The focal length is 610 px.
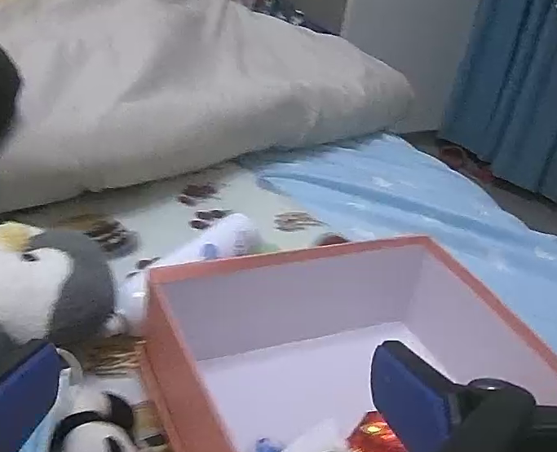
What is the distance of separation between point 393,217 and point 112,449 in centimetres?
59.0

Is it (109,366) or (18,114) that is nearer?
(109,366)

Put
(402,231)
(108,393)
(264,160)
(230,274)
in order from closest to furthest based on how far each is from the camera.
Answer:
(108,393) → (230,274) → (402,231) → (264,160)

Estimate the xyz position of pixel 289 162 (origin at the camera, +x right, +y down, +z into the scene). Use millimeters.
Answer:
(19, -104, 1003)

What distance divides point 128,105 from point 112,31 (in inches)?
15.66

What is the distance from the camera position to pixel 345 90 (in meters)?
1.066

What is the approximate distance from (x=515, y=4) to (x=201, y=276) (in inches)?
88.24

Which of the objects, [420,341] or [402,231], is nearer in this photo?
[420,341]

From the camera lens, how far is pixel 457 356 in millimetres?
616

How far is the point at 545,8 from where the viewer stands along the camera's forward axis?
2128 mm

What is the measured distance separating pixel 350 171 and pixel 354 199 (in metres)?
0.098

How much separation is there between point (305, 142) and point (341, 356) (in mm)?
473

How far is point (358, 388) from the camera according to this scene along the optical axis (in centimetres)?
59.9

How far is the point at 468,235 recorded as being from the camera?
0.879 m

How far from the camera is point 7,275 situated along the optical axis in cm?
48.3

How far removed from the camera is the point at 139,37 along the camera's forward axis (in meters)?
1.038

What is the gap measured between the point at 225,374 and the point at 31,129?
0.363 m

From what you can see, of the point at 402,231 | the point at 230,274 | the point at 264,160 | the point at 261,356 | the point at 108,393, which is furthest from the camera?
the point at 264,160

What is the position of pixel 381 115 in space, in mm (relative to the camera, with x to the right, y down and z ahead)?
(201, -213, 1161)

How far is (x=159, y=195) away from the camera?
0.838 metres

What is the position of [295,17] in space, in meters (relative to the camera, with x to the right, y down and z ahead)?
(0.069, -0.730, 2.060)

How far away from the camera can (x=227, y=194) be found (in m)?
0.874

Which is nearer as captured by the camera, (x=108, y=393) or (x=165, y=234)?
(x=108, y=393)
